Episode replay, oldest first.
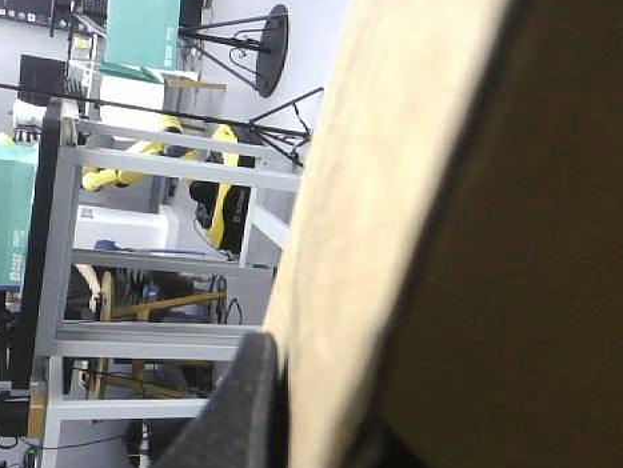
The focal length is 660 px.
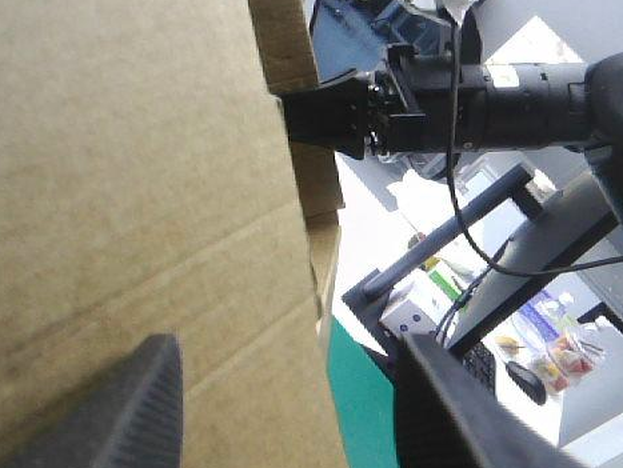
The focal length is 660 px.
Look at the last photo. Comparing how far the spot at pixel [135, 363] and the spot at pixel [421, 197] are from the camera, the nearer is the spot at pixel [135, 363].
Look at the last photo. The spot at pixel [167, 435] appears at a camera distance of 0.1m.
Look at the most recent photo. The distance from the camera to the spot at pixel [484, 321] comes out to 0.8m.
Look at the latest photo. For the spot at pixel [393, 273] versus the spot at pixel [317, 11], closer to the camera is the spot at pixel [393, 273].
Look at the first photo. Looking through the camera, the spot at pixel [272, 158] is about 3.0m away.
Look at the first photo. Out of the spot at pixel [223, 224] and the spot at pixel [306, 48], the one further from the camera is the spot at pixel [223, 224].
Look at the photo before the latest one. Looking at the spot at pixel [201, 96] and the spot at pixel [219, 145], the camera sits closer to the spot at pixel [219, 145].
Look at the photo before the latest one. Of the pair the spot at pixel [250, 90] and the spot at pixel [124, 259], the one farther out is the spot at pixel [250, 90].
